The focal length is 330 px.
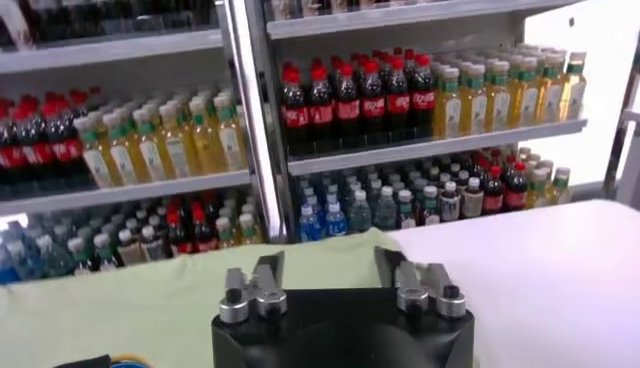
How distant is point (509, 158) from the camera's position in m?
1.05

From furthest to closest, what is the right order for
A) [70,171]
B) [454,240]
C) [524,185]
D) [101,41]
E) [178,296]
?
[524,185] → [70,171] → [101,41] → [454,240] → [178,296]

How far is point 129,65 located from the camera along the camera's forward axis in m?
1.09

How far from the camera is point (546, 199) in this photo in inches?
41.13

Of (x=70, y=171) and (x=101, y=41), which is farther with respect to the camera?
(x=70, y=171)

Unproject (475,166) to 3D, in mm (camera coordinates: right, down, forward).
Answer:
(498, -70, 1086)

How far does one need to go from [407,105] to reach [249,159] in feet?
1.49

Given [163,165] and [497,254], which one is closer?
[497,254]

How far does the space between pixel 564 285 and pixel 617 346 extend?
0.219 ft

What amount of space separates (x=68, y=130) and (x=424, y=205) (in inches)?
39.64

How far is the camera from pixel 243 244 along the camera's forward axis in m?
0.99

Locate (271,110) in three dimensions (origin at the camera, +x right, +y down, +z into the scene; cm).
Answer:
(-13.0, -19.2, 82.4)

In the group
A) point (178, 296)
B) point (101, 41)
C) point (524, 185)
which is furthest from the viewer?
point (524, 185)

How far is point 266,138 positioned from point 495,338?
0.62 meters

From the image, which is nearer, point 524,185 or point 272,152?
point 272,152

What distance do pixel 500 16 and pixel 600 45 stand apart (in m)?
0.49

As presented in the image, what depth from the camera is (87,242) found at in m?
0.98

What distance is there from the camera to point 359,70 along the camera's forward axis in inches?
35.99

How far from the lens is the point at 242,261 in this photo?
0.39 metres

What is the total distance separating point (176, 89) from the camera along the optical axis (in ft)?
3.58

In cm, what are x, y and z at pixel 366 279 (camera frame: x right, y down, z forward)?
(4.5, 9.6, 34.7)

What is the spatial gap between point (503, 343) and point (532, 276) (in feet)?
0.32

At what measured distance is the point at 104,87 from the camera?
1.11 m
